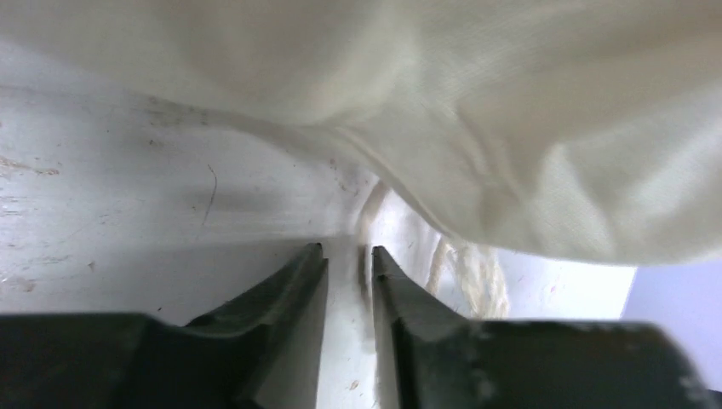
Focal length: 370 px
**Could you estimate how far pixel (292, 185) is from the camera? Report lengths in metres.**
0.139m.

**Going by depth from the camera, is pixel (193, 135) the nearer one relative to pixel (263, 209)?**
Yes.

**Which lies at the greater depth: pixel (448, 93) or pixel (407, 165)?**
Pixel (407, 165).

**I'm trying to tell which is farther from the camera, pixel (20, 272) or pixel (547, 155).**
Pixel (20, 272).

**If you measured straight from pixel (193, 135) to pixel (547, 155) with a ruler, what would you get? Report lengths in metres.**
0.098m.

